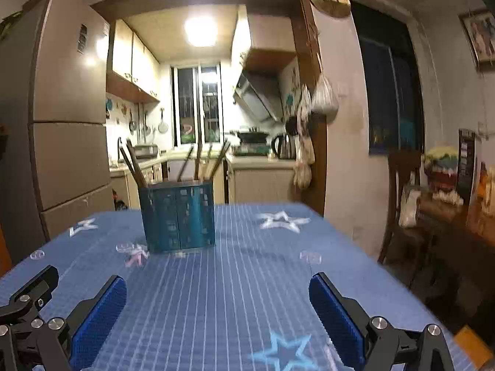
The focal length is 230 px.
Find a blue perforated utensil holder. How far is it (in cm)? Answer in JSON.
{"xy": [177, 211], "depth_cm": 43.5}
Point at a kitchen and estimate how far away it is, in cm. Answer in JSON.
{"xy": [227, 55], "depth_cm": 288.6}
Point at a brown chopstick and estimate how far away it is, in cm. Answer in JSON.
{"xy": [139, 176], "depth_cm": 40.7}
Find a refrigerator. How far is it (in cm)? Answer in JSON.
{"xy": [44, 73], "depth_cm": 58.3}
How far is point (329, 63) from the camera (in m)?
1.11
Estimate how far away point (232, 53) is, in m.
2.64
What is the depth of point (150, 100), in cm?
294.3
